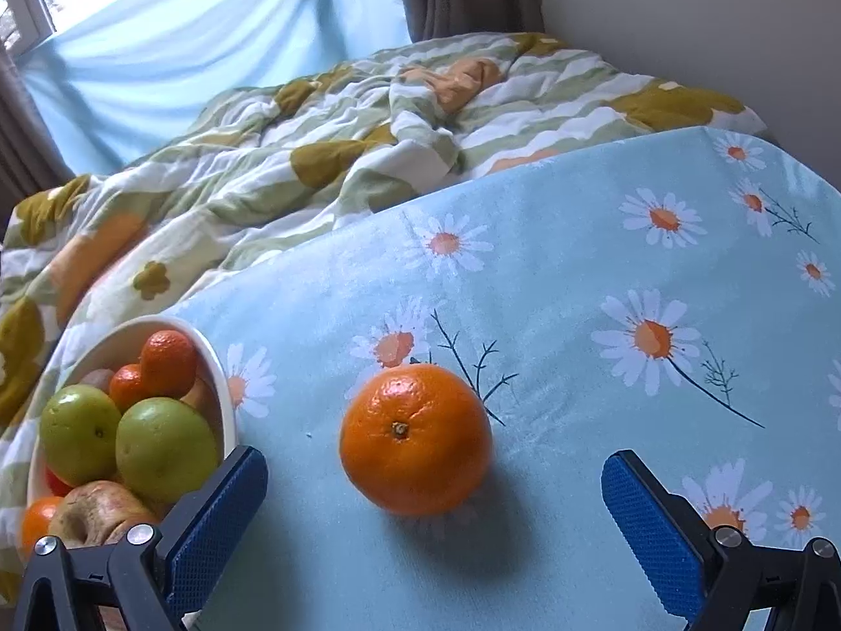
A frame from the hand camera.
Prompt: Do you know how wide the large orange at (415,441) is? Report lengths in millimetres.
Response: 55 mm.

